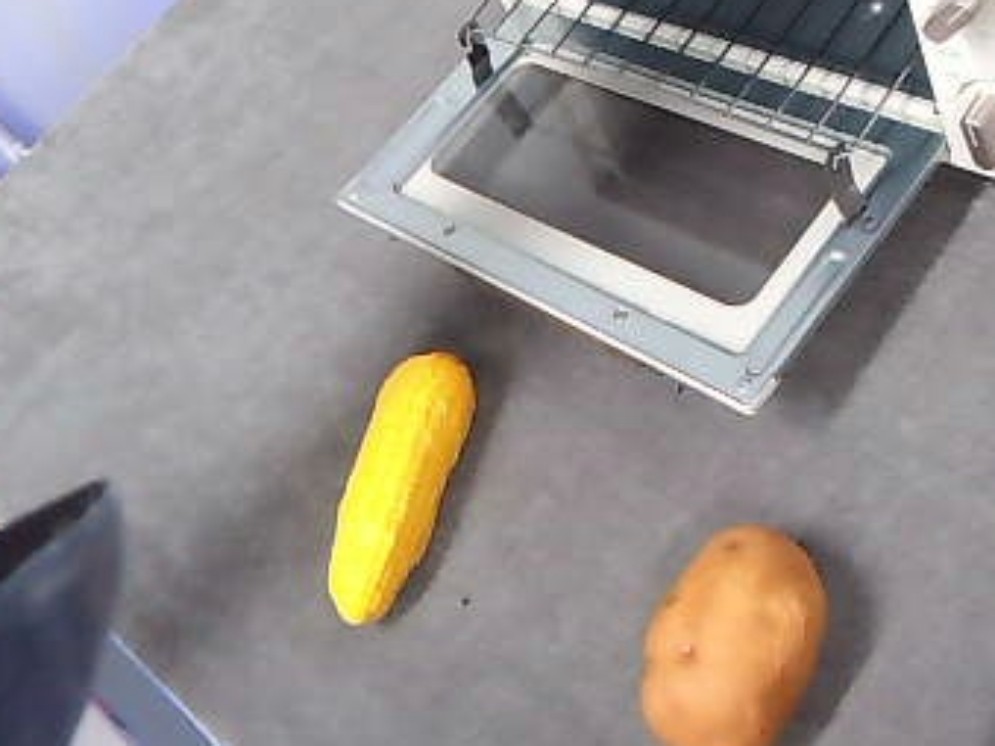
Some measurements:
Splitting the picture with one vertical line so the corn cob at (427,397) and the potato at (732,644) land on different sides, which side gets the corn cob at (427,397): left or right?
Answer:
Left
If I tell you to grab whichever is farther left in the image, which do you take, the corn cob at (427,397) or the potato at (732,644)?
Answer:
The corn cob
Starting a slow downward pan at the top of the picture, which would a viewer see before the other: the corn cob at (427,397) or the potato at (732,644)?
Answer:
The corn cob
